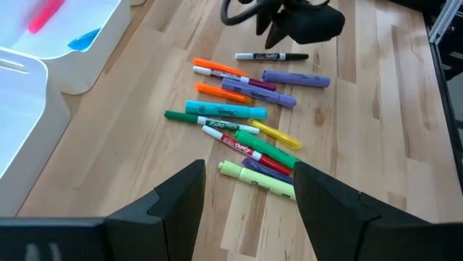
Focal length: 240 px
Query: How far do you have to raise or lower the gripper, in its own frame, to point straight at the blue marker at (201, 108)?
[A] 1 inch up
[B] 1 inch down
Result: [B] 1 inch down
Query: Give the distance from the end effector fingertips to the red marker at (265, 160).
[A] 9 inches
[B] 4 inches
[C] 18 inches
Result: [A] 9 inches
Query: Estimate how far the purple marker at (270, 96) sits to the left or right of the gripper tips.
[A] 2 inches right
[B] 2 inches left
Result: [A] 2 inches right
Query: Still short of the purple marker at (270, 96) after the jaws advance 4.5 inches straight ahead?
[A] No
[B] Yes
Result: [B] Yes
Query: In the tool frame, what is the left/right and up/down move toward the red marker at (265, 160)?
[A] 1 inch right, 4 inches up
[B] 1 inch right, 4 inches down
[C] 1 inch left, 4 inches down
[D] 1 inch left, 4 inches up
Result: [B] 1 inch right, 4 inches down
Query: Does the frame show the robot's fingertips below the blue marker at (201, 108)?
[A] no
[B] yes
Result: [B] yes
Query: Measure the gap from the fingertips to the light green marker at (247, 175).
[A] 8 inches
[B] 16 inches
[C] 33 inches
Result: [A] 8 inches
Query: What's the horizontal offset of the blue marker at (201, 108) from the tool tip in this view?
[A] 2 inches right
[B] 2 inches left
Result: [B] 2 inches left
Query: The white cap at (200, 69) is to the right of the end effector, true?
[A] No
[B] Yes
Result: [A] No
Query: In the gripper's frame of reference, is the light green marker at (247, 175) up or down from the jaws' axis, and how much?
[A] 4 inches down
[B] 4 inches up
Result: [A] 4 inches down
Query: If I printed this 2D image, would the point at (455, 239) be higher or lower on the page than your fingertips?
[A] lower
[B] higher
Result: [A] lower
